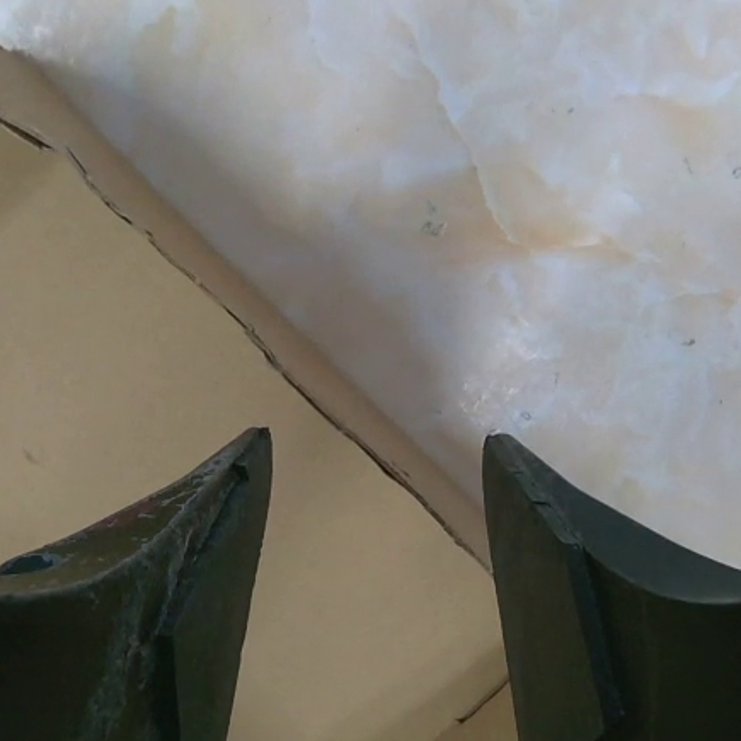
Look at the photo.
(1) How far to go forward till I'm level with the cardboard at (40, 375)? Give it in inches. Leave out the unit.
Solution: 1.9
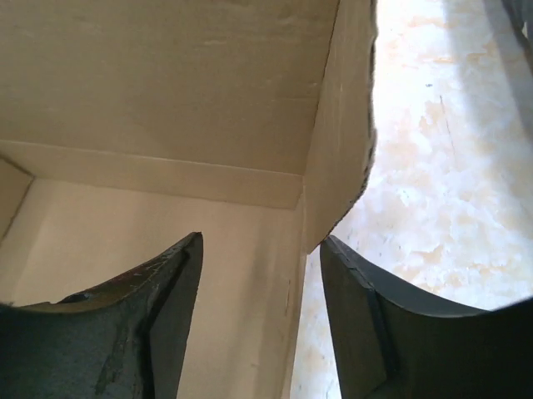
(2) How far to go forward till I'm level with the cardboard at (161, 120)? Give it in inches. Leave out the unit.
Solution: 3.0
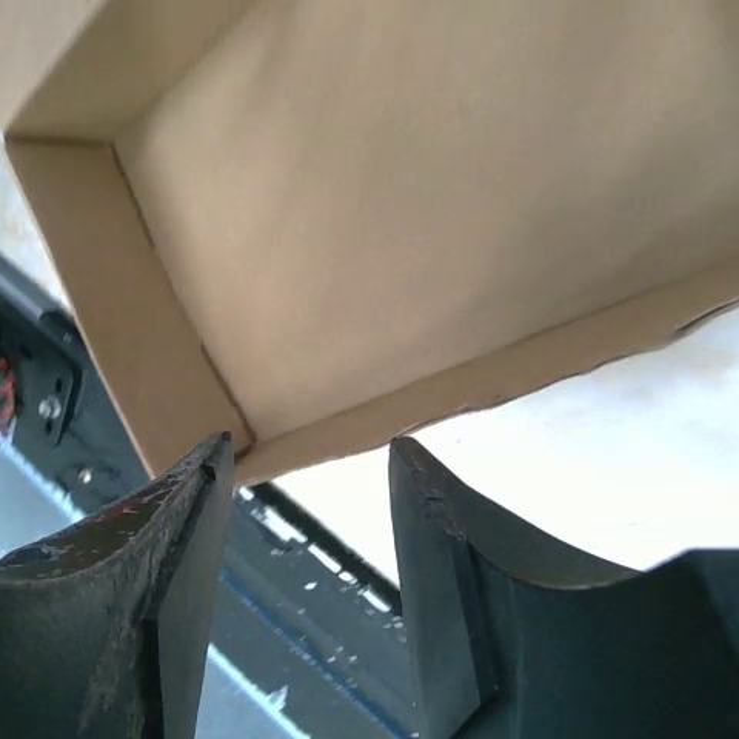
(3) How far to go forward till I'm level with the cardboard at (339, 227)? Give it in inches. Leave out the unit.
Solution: 5.3
